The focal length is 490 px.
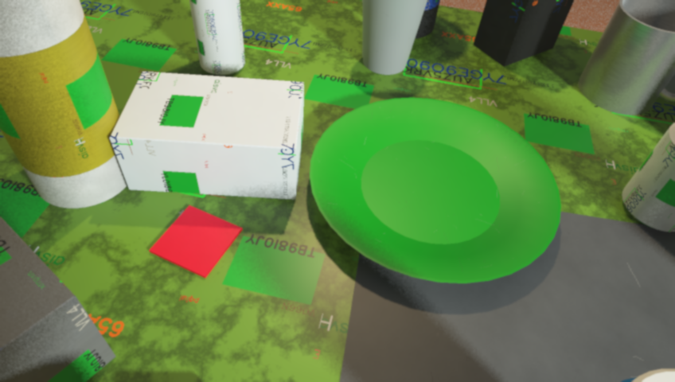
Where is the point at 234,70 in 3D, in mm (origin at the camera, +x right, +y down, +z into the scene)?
(-121, -142, 575)

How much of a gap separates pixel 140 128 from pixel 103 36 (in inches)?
11.09

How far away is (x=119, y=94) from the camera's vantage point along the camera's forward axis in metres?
0.54

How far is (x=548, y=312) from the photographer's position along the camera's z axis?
0.40 m

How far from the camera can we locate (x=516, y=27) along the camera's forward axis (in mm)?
589

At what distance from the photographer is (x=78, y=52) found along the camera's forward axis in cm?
35.2

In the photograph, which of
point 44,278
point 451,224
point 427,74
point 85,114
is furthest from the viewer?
point 427,74

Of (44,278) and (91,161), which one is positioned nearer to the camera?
(44,278)

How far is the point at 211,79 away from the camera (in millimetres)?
463

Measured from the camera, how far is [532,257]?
0.40m

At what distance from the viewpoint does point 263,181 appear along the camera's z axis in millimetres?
439

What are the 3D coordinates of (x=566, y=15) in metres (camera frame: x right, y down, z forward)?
(0.294, -0.225, 0.627)

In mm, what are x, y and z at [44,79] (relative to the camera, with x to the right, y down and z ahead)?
(-205, -78, 341)

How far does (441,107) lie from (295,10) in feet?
0.93

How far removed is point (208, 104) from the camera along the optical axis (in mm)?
439

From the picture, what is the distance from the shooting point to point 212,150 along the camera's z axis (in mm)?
412

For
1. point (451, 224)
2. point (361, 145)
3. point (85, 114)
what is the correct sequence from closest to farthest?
point (85, 114) → point (451, 224) → point (361, 145)

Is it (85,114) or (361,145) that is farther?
(361,145)

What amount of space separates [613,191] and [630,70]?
0.15 m

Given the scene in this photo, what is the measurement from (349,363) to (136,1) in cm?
58.1

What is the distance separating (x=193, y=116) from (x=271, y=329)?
19.4 cm

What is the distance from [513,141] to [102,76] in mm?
388
